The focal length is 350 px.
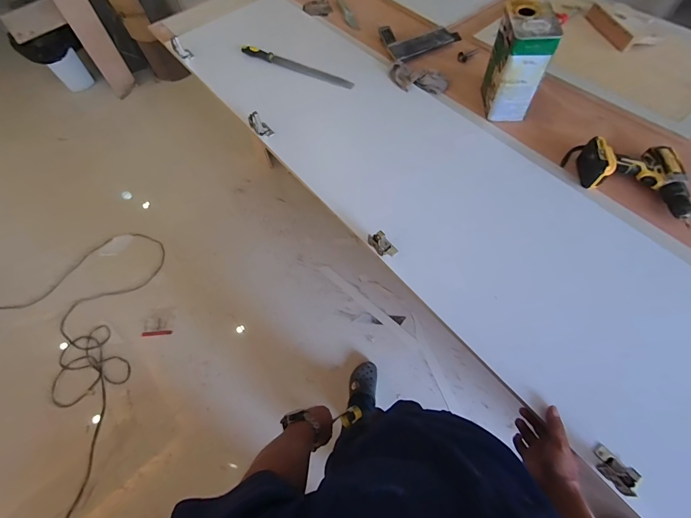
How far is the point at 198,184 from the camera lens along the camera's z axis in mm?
2054

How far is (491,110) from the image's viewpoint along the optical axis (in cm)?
95.5

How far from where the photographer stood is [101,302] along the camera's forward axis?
1670 millimetres

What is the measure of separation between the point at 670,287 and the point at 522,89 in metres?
0.561

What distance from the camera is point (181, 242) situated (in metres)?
1.839

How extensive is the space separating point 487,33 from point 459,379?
1.226m

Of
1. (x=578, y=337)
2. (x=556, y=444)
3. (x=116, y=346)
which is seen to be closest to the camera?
(x=556, y=444)

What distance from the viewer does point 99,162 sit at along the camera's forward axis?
2.172 m

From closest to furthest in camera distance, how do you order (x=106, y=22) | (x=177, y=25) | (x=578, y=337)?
1. (x=578, y=337)
2. (x=177, y=25)
3. (x=106, y=22)

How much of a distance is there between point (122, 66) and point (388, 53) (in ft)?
6.624

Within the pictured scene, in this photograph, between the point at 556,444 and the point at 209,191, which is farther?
the point at 209,191

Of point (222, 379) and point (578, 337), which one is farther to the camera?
point (222, 379)

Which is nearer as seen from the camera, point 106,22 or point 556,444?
point 556,444

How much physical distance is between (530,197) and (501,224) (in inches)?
4.60

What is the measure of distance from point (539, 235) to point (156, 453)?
5.275 feet

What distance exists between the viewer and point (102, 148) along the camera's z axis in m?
2.226

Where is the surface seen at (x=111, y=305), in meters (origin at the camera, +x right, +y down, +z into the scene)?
(-1.097, 0.218, 1.641)

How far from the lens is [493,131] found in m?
0.933

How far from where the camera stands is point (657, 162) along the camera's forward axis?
2.668ft

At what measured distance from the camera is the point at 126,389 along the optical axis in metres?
1.454

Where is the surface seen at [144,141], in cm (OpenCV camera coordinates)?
(-128.5, -75.3, 223.6)

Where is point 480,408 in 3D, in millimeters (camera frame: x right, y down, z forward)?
(514, 567, 1327)
